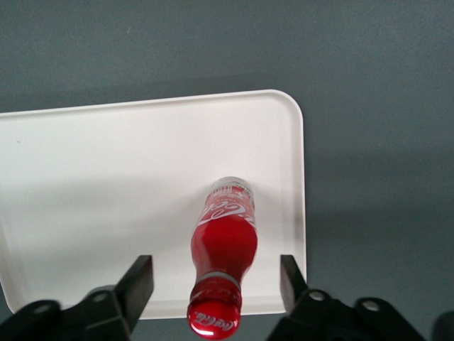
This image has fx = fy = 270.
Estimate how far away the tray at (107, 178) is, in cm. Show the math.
True size ≈ 27.2 cm
Opposite edges: (147, 100), (156, 318)
Apparent size = √((156 − 147)² + (318 − 100)²) = 218 px
Depth = focal length × true size / apparent size = 270 × 27.2 / 218 = 33.7 cm
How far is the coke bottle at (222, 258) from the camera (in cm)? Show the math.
True size ≈ 4.3 cm
Opposite edges: (191, 251), (251, 265)
Apparent size = √((251 − 191)² + (265 − 251)²) = 62 px
Depth = focal length × true size / apparent size = 270 × 4.3 / 62 = 18.7 cm
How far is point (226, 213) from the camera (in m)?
0.213
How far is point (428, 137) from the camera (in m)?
0.297
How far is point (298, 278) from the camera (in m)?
0.117
